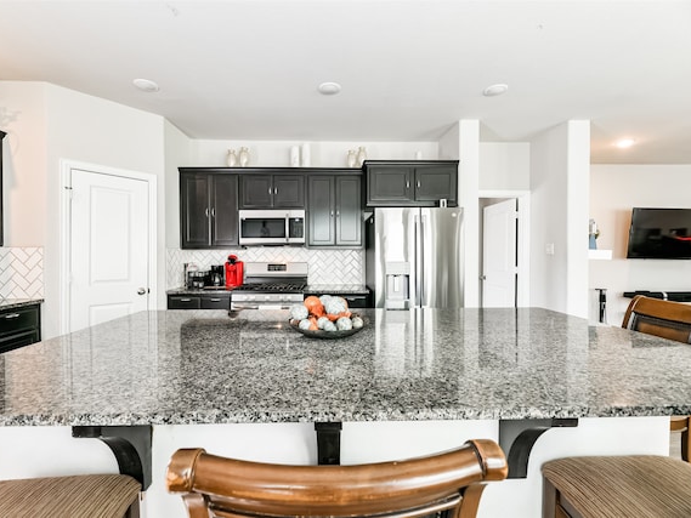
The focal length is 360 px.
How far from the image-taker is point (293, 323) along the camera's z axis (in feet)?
4.59

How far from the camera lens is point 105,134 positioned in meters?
3.20

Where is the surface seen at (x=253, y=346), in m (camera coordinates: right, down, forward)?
(-0.33, 0.31, 1.28)

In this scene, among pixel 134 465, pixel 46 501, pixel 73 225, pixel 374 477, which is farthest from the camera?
pixel 73 225

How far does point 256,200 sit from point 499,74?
106 inches

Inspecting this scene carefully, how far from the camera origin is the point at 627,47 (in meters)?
2.51

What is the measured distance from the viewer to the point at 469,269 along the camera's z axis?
3.81m

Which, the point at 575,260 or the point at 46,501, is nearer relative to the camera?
the point at 46,501

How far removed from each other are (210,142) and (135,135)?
110 centimetres

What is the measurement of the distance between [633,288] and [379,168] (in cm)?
436

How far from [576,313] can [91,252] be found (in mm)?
4829

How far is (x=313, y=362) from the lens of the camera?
1.09 meters

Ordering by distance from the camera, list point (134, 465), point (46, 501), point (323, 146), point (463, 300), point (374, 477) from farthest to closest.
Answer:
point (323, 146), point (463, 300), point (134, 465), point (46, 501), point (374, 477)

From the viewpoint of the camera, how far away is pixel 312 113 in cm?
356

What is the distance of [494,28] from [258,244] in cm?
296

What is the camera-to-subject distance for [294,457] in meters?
1.06

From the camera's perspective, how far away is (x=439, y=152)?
14.7 feet

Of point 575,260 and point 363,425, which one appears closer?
point 363,425

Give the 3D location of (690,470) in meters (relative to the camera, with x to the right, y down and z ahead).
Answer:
(0.92, 0.56, 1.00)

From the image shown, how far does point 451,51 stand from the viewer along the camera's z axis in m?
2.51

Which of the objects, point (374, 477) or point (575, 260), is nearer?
point (374, 477)

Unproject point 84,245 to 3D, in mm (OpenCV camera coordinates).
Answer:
(-2289, -117, 3087)

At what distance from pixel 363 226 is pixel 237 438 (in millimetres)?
3408
